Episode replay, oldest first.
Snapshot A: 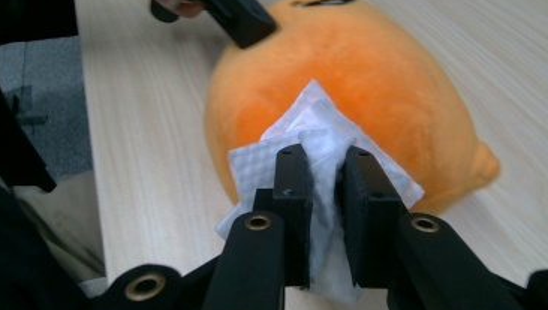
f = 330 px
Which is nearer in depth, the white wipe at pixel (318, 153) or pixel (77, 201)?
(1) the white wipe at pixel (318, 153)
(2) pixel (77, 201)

(1)

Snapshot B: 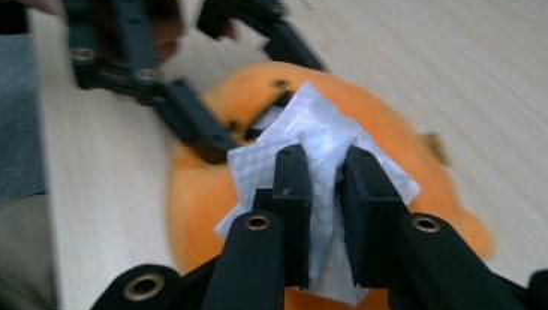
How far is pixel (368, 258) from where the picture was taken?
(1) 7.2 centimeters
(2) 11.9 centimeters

(1)

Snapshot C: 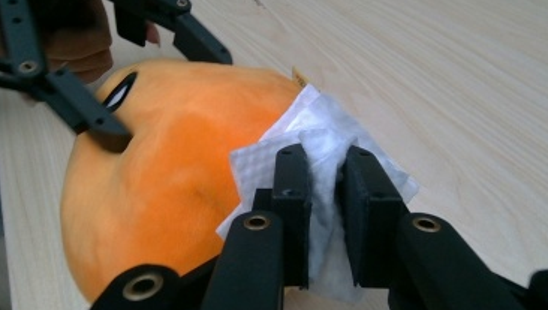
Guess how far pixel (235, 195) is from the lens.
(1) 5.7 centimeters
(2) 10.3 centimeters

(2)

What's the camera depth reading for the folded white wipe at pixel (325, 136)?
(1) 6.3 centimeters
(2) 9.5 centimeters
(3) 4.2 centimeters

(2)

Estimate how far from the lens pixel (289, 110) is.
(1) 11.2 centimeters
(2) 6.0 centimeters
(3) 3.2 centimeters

(1)

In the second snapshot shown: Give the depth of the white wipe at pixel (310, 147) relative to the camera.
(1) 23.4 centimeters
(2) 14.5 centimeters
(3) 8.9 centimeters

(3)

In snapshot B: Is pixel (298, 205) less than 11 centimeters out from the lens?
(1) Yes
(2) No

(1)

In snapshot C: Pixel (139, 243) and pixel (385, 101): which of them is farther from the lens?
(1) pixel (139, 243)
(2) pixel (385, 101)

(2)

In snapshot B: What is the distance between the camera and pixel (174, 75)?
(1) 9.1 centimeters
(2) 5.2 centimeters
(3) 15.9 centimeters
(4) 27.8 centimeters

(4)

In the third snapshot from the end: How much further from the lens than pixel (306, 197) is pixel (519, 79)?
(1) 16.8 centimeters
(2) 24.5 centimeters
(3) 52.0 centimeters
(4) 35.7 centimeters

(1)

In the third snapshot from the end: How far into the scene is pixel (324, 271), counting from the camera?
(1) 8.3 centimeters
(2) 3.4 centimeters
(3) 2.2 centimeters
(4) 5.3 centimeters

(1)

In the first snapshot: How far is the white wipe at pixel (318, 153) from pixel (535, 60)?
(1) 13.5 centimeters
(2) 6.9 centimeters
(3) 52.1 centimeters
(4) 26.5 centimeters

(4)

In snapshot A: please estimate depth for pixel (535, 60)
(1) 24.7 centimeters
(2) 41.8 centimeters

(1)

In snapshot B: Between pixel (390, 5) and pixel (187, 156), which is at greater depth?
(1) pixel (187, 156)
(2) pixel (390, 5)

(2)

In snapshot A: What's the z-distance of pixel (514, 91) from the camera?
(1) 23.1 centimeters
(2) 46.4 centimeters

(1)

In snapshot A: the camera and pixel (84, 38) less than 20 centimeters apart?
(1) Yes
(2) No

(2)

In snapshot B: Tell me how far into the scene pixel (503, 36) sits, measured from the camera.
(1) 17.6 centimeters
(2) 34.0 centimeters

(2)

